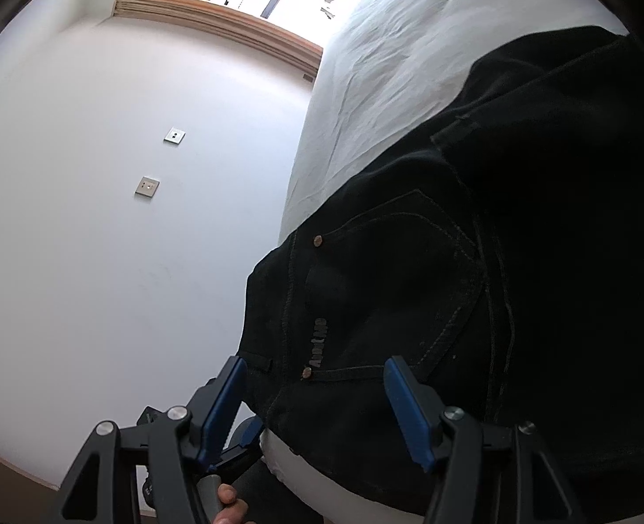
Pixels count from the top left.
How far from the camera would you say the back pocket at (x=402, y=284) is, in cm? It's roughly 17.2 centimetres from the lens.
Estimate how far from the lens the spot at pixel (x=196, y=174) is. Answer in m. The depth is 1.207 metres.
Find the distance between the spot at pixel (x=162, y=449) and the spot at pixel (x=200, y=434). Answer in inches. Best guess: 0.5 inches.
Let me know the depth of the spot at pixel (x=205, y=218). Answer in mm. About 1190 millimetres from the camera.
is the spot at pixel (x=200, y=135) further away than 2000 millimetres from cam No.
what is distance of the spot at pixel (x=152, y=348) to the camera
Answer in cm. It's 90.3 centimetres away.
